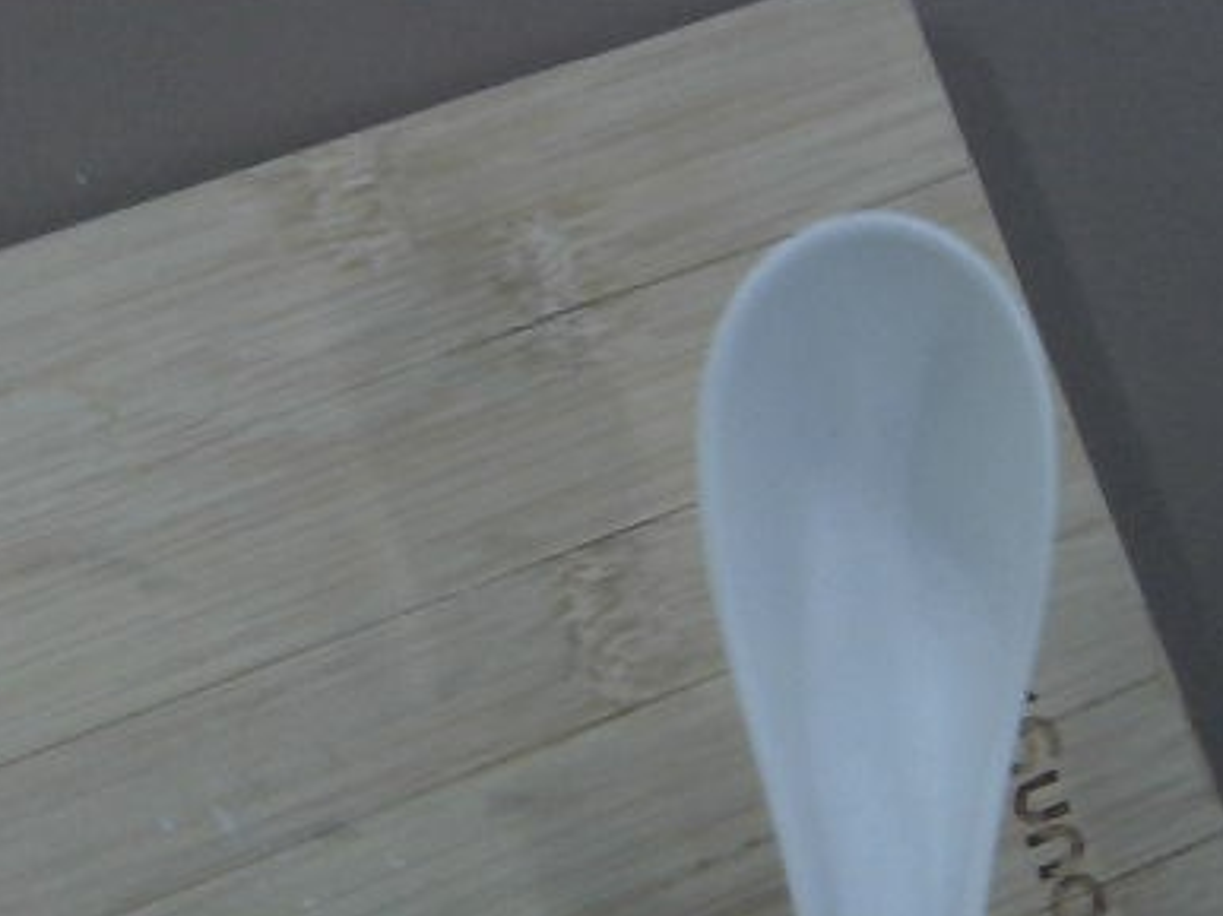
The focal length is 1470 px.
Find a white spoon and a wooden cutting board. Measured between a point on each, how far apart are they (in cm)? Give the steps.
White spoon: pixel (872, 388), depth ≈ 17.3 cm
Wooden cutting board: pixel (255, 705), depth ≈ 18.9 cm
Gap across the image ≈ 8.9 cm
Depth gap = 18.9 − 17.3 = 1.6 cm
Total distance = √(gap across the image² + depth gap²) = √(8.9² + 1.6²) = 9.0 cm
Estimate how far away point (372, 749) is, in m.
0.190
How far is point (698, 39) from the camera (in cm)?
21.1
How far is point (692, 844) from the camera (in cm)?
19.3
